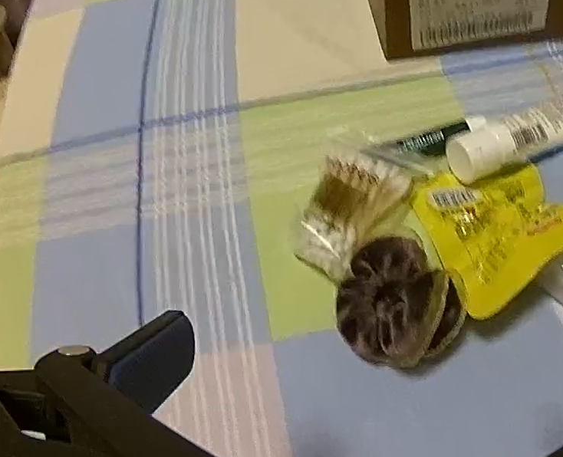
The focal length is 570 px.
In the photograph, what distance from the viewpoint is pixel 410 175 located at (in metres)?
0.315

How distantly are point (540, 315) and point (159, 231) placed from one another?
21.9 cm

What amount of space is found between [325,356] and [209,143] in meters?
0.162

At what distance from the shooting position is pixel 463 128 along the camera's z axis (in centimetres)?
32.5

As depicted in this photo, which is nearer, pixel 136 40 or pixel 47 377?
pixel 47 377

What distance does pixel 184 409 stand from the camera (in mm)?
277

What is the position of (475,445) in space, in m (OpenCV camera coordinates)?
(0.086, 0.102, 0.241)

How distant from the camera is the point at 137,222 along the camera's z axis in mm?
344

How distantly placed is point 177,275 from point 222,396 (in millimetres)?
76

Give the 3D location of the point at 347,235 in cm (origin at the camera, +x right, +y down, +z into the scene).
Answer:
(3.3, 0.4, 28.4)

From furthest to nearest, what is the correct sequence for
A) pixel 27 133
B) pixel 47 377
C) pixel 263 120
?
1. pixel 27 133
2. pixel 263 120
3. pixel 47 377

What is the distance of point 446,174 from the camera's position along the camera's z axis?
1.058 feet

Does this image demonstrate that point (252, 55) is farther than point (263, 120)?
Yes

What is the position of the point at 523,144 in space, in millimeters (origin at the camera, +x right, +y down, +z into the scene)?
(137, -47, 302)

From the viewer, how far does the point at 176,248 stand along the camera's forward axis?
33.0 cm

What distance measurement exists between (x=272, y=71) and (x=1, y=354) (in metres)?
0.261

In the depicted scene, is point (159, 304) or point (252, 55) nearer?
point (159, 304)

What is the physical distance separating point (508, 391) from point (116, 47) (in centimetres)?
37.8

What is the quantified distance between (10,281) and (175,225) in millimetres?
117

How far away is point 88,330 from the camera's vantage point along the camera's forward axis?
31.0cm

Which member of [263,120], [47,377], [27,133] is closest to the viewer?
[47,377]

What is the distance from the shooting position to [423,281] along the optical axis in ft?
0.814

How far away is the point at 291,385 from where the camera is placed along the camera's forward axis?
27.4 cm
